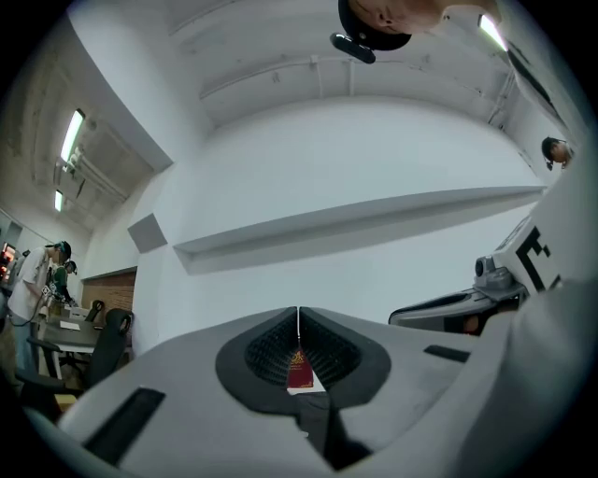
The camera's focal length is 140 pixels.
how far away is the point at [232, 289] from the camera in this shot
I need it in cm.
69.5 cm

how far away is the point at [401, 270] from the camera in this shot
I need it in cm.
59.0 cm

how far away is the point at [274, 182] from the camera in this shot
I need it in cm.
74.7 cm

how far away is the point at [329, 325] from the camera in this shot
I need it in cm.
7.4 cm

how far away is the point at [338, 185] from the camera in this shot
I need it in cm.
66.5 cm

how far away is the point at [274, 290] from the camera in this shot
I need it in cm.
66.1 cm

